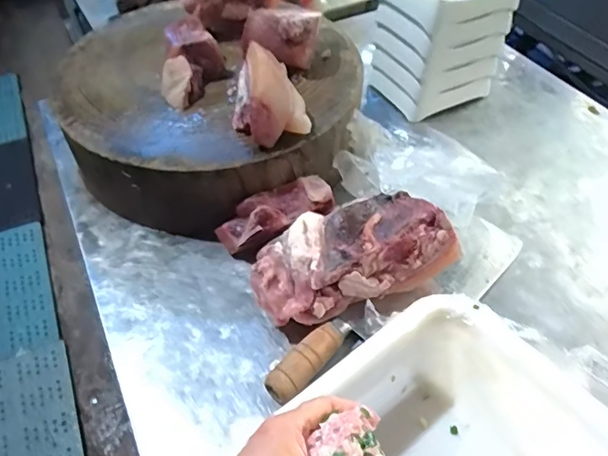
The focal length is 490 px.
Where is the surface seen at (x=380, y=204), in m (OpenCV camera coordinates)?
(0.083, -0.026, 0.536)

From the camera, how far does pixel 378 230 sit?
511 mm

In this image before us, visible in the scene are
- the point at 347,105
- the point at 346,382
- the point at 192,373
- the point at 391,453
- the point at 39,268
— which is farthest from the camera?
the point at 39,268

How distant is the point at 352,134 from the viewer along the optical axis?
2.078 ft

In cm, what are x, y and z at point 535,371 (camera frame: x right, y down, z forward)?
(18.8, 11.7, 40.3)

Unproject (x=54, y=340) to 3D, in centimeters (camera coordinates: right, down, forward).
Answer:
(-69.0, 31.0, 133.5)

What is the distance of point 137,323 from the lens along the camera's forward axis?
0.530m

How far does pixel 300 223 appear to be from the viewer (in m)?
0.515

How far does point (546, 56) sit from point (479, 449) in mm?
1546

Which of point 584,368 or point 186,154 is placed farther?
point 186,154

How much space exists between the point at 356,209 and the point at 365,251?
60 mm

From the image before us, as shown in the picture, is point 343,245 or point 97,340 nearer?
point 343,245

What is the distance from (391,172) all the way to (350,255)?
11.0 cm

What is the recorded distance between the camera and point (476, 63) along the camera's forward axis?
720 mm

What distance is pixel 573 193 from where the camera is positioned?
648 millimetres

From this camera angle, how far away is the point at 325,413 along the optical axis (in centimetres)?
32.7

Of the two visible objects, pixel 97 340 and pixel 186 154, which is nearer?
pixel 186 154

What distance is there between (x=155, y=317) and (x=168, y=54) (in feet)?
1.070

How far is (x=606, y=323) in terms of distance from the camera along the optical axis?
1.730ft

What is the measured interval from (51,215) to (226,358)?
4.427ft

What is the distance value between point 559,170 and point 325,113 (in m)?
0.331

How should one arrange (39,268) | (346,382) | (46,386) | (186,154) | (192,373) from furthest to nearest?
(39,268) → (46,386) → (186,154) → (192,373) → (346,382)

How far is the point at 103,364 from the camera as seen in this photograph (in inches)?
50.32
